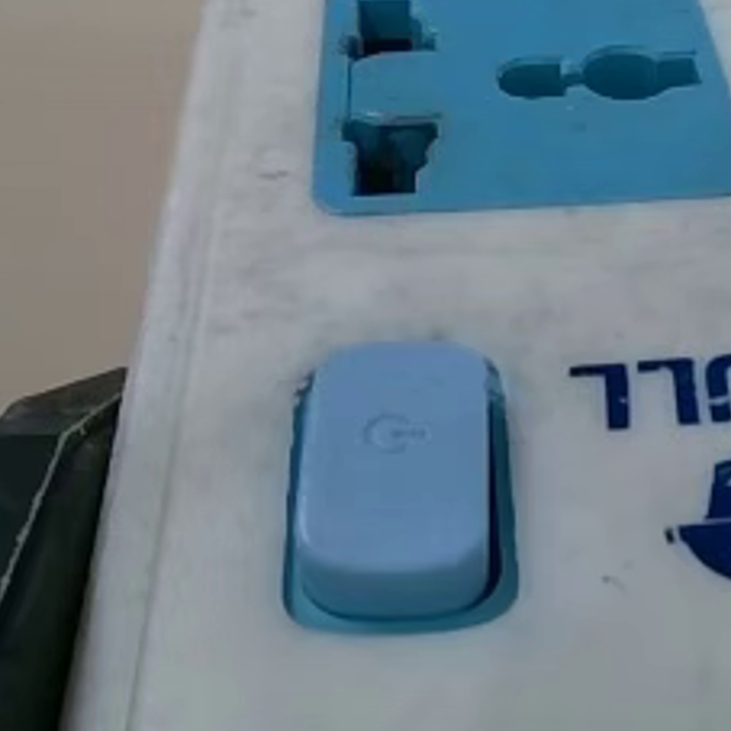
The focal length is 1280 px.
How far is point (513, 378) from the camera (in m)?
0.076
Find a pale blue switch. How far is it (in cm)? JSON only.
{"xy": [397, 420], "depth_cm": 7.0}
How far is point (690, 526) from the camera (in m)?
0.068
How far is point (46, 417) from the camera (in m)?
0.080
